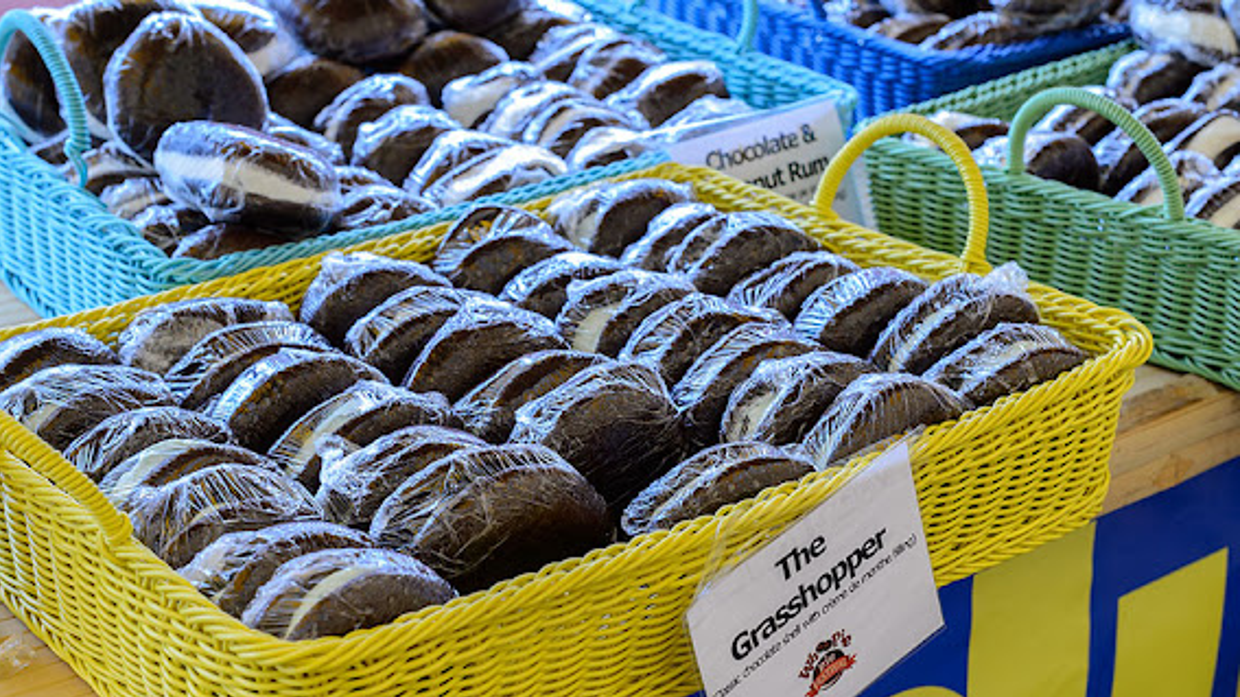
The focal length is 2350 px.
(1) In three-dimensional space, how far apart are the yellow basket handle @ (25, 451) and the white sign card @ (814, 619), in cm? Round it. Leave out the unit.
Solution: 36
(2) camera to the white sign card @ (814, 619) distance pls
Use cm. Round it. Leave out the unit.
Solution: 108
